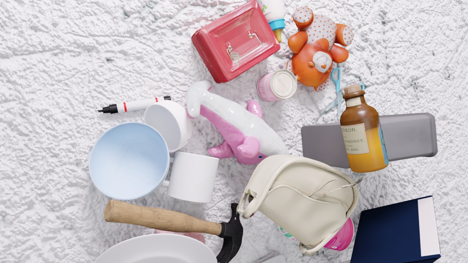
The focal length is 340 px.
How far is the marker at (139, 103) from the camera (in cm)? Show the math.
Edge pixels: (98, 110), (171, 99)
Actual size across the view ≈ 15.1 cm
Size in pixels = √((171 − 98)² + (110 − 99)²) = 74 px
Distance from the camera = focal length × actual size ÷ size in pixels = 340 × 15.1 ÷ 74 = 69.4 cm
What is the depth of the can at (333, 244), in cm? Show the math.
Edge pixels: (283, 233), (353, 224)
Actual size across the view ≈ 16.5 cm
Size in pixels = √((353 − 283)² + (233 − 224)²) = 71 px
Distance from the camera = focal length × actual size ÷ size in pixels = 340 × 16.5 ÷ 71 = 79.0 cm
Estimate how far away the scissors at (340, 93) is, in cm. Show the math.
Edge pixels: (356, 74), (337, 119)
Actual size across the view ≈ 12.4 cm
Size in pixels = √((356 − 337)² + (119 − 74)²) = 49 px
Distance from the camera = focal length × actual size ÷ size in pixels = 340 × 12.4 ÷ 49 = 86.0 cm
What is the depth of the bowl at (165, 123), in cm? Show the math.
Edge pixels: (151, 104), (185, 145)
Actual size across the view ≈ 10.7 cm
Size in pixels = √((185 − 151)² + (145 − 104)²) = 53 px
Distance from the camera = focal length × actual size ÷ size in pixels = 340 × 10.7 ÷ 53 = 68.6 cm
